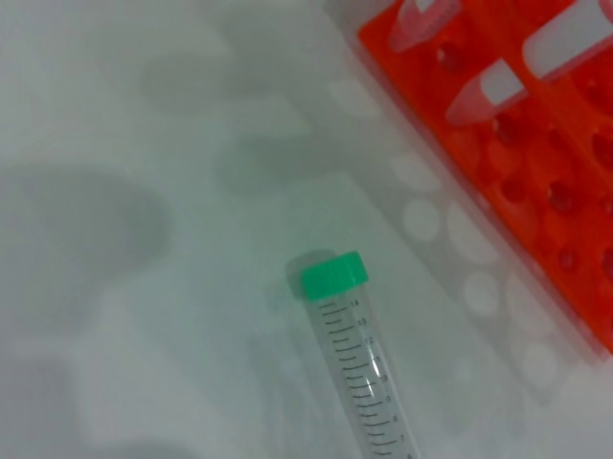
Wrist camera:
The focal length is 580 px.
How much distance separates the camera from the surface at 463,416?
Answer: About 0.198 meters
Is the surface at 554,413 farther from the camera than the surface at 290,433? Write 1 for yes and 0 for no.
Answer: 1
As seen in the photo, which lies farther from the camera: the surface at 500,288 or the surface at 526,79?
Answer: The surface at 500,288
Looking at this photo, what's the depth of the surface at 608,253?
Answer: About 0.230 meters
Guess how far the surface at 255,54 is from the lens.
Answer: About 0.195 meters
